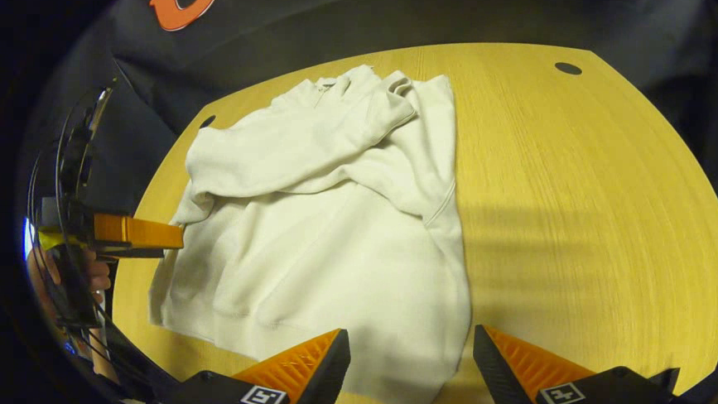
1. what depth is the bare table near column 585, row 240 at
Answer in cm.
Maybe 17.7 cm.
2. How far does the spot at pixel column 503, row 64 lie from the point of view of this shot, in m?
The spot at pixel column 503, row 64 sits about 0.385 m away.
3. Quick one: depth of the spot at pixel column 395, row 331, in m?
It's about 0.187 m away.
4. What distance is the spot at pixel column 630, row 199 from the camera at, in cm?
That's 17.5 cm.
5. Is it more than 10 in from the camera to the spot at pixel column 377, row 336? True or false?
False
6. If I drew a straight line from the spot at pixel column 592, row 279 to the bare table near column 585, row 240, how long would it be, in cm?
Around 4.4 cm.
